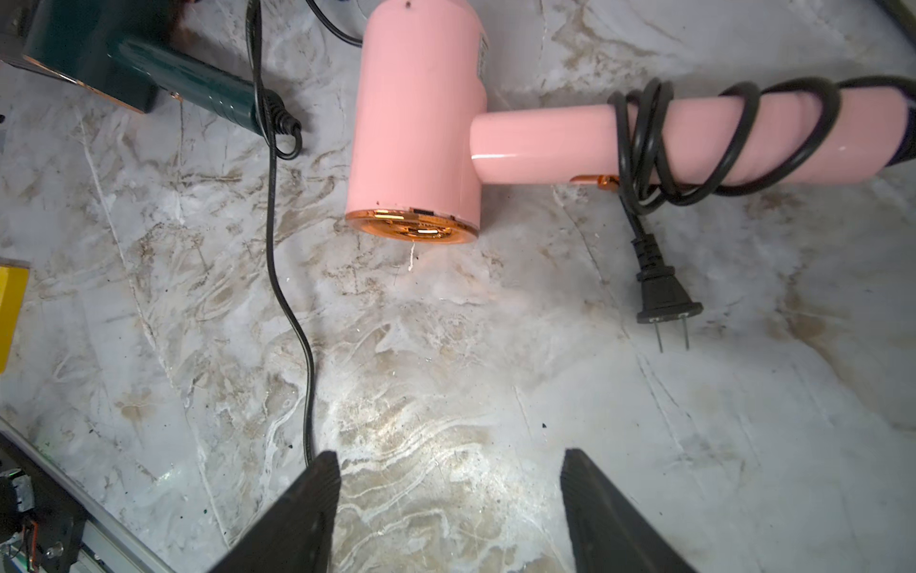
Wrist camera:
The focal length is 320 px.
Prompt: Measure the sideways offset of the pink hair dryer seen at <417, 115> from the jaws. Report lengths in cm. Count left as positive.
Response: 1.8

Prompt: how far to the plug seen at <664, 293> from the fingertips
Report lengths in cm.
Response: 13.5

Prompt: What forward distance along the approach axis separates the fingertips from the pink hair dryer seen at <417, 115> (cm)?
Response: 10.6

